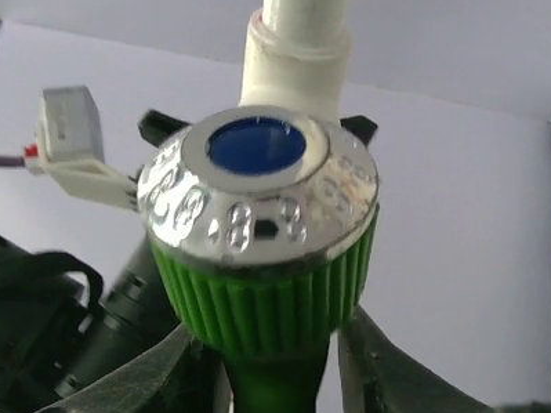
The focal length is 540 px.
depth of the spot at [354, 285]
The depth is 9.8 centimeters.
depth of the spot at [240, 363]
The depth is 10.4 centimeters.
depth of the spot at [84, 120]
The depth is 29.6 centimeters.
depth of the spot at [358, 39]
The depth is 82.3 centimeters.
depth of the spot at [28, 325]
The depth is 27.4 centimeters.
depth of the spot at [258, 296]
The depth is 8.6 centimeters.
